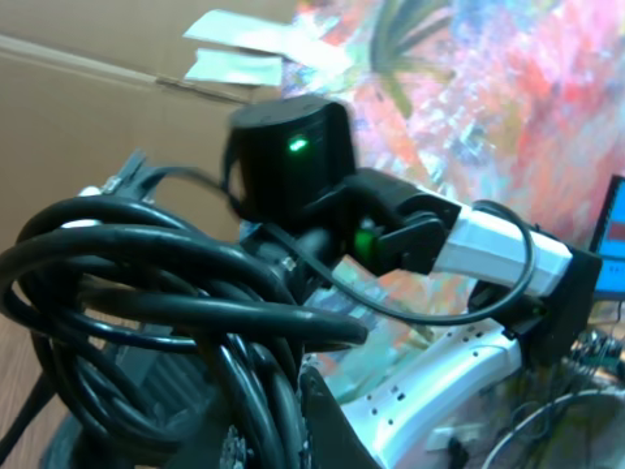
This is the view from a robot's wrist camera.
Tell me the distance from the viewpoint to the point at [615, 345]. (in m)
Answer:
1.316 metres
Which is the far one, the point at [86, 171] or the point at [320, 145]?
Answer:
the point at [86, 171]
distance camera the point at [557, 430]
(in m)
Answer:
1.224 metres
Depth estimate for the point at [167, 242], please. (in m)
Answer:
0.076 metres
